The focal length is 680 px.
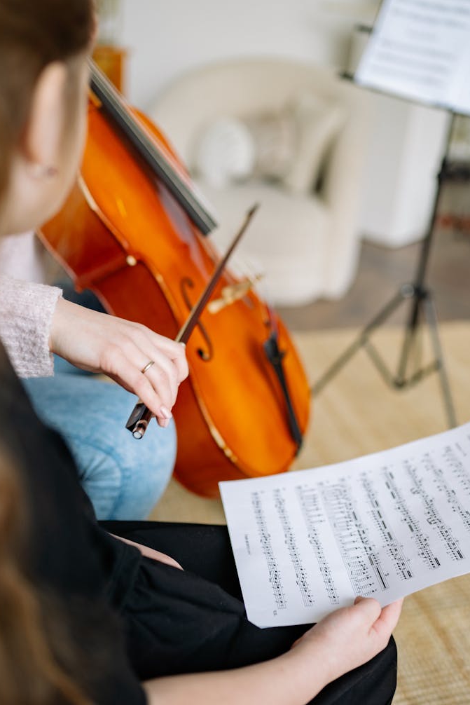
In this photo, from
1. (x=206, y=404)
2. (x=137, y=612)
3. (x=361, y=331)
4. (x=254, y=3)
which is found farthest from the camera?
(x=254, y=3)

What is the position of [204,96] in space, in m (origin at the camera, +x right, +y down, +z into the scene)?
(-0.12, -1.01, 2.69)

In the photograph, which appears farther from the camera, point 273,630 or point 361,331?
point 361,331

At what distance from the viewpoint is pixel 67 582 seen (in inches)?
18.8

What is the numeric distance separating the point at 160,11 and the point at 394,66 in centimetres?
187

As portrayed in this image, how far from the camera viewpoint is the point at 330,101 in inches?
103

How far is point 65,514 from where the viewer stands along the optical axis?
0.48 metres

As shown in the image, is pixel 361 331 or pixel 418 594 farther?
pixel 361 331

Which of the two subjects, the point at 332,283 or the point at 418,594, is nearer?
the point at 418,594

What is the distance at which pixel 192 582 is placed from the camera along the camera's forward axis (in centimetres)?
69

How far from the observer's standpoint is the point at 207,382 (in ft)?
3.62

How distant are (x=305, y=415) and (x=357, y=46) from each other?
2.59 m

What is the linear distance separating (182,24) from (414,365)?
1.98 meters

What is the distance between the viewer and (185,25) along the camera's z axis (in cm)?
308

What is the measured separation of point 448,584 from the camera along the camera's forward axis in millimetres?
1324

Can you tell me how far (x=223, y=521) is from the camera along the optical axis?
143 cm

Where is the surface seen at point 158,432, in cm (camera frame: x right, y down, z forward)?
(-12, 13, 109)

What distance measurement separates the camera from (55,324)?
33.5 inches

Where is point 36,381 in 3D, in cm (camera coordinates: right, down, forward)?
(-33, 5, 113)

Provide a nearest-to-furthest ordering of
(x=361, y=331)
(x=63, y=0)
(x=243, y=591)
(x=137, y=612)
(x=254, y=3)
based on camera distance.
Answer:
(x=63, y=0) < (x=137, y=612) < (x=243, y=591) < (x=361, y=331) < (x=254, y=3)

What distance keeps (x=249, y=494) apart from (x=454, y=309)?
1.95 meters

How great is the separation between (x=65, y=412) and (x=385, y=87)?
100cm

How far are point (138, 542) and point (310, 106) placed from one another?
2.19 m
